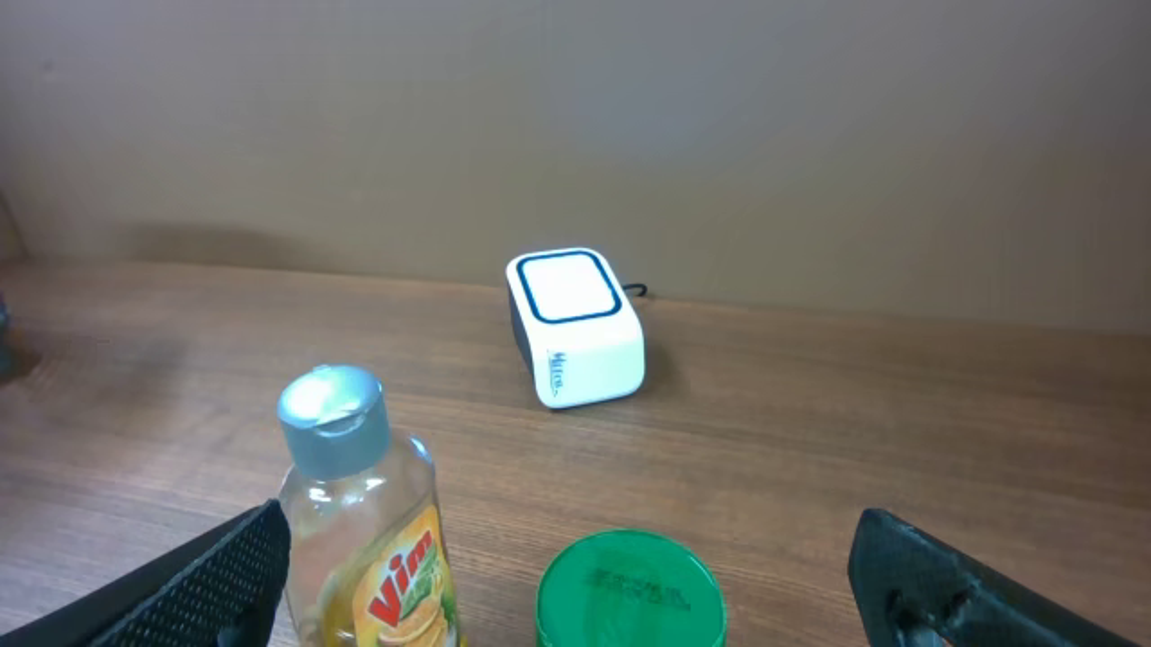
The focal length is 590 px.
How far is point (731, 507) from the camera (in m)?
0.35
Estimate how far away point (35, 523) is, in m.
0.36
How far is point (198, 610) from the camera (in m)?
0.07
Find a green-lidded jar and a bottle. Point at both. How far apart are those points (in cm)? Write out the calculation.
Green-lidded jar: at (630, 590), depth ≈ 20.5 cm
Bottle: at (369, 592), depth ≈ 19.2 cm
Gap across the image ≈ 8.8 cm
Depth gap = 20.5 − 19.2 = 1.3 cm
Total distance = √(gap across the image² + depth gap²) = √(8.8² + 1.3²) = 8.9 cm
